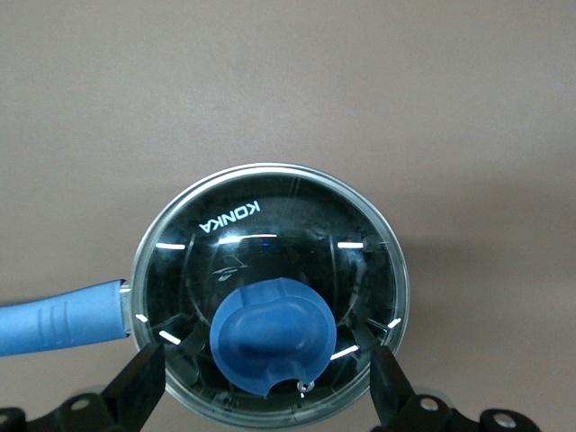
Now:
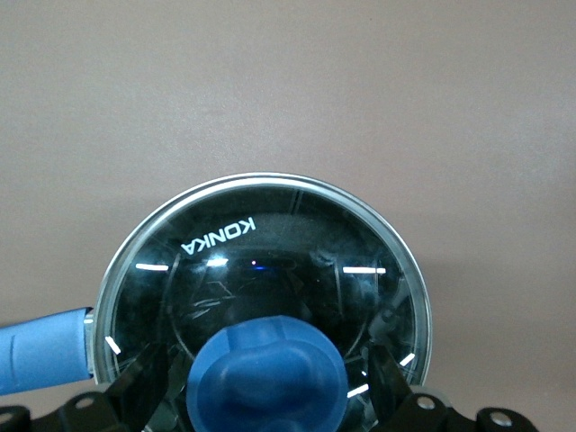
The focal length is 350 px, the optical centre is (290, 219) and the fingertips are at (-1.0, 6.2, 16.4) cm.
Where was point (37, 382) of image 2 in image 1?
[86, 340]
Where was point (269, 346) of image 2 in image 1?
[273, 303]
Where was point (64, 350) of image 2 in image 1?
[105, 314]
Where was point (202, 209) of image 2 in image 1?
[215, 195]
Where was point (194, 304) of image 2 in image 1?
[212, 273]
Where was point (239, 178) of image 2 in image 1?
[245, 168]
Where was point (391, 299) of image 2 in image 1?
[374, 266]
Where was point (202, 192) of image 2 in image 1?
[214, 180]
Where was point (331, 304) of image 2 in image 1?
[324, 271]
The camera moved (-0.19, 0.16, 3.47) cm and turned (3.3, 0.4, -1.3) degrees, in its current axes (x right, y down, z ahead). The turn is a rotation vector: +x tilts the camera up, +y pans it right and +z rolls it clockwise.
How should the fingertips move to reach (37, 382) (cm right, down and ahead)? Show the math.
Same point in image 1: (86, 340)
Lens distortion: small
Without the rotation = (86, 340) rotated by (-3.3, -0.4, 1.3) degrees = (75, 359)
Shift in x = 75 − 37 = 38 px
Pixels from centre = 75 − 290 = -215 px
Depth = (focal length × move right − pixels from centre × move ahead) ÷ shift = (350 × (-0.19) − (-215) × 3.47) ÷ 38 = (-66.5 − (-746.05)) ÷ 38 = 679.55 ÷ 38 = 17.9 cm
Right of the camera ≈ -13.1 cm
Down from the camera ≈ 8.4 cm
From the fingertips = (right, down, depth) − fingertips = (-13.1, 8.4, 17.9) − (-1.0, 6.2, 16.4) = (-12.1, 2.2, 1.5) cm
Between the fingers? no
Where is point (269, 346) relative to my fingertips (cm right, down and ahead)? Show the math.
Same point in image 1: (273, 303)
Lens distortion: small
Without the rotation = (273, 303) rotated by (-3.3, -0.4, 1.3) degrees = (268, 324)
Shift in y = 324 − 346 = -22 px
Pixels from centre = 324 − 219 = 105 px
Depth = (focal length × move down − pixels from centre × move ahead) ÷ shift = (350 × 0.16 − 105 × 3.47) ÷ (-22) = (56 − 364.35) ÷ (-22) = -308.35 ÷ (-22) = 14.0 cm
Right of the camera = (x − centre x) × depth ÷ focal length = (269 − 290) × 14.0 ÷ 350 = -0.8 cm
Down from the camera = (y − centre y) × depth ÷ focal length = (346 − 219) × 14.0 ÷ 350 = 5.1 cm
From the fingertips = (right, down, depth) − fingertips = (-0.8, 5.1, 14.0) − (-1.0, 6.2, 16.4) = (0.2, -1.1, -2.4) cm
Between the fingers? maybe
